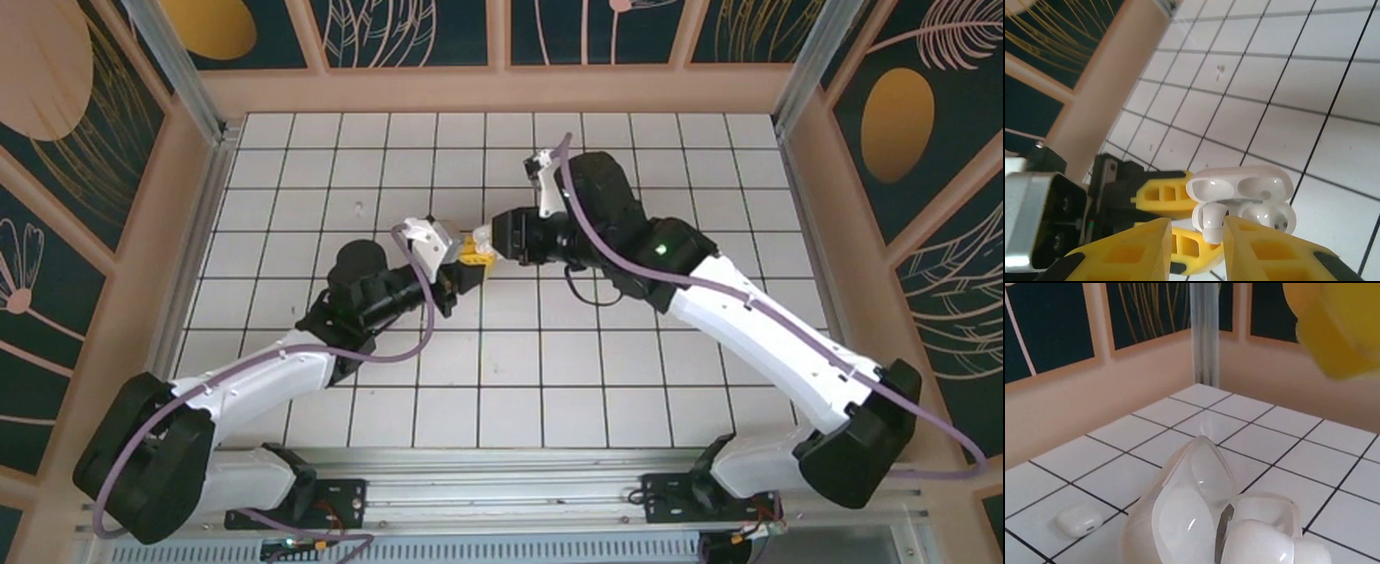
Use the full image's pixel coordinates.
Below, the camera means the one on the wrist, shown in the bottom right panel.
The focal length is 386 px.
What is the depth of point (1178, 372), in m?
0.808
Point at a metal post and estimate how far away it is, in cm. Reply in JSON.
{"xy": [1206, 307], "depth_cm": 78.5}
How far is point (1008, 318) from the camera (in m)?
0.491
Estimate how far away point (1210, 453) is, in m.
0.110
